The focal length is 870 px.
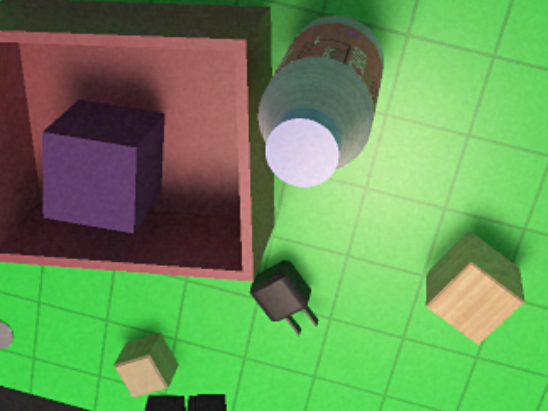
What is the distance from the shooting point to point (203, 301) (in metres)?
0.543

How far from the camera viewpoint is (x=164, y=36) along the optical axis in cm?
40.4

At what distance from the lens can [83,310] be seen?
562 mm

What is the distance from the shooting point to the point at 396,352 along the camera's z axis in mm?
535

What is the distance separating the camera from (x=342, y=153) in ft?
1.212

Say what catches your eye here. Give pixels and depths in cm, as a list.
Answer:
- bin [131, 78]: 48.2 cm
- plug [283, 293]: 50.6 cm
- cube [146, 366]: 54.0 cm
- block [102, 164]: 45.1 cm
- bottle [322, 100]: 36.1 cm

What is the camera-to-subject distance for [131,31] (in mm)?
413

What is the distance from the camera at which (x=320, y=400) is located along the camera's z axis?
1.841 ft
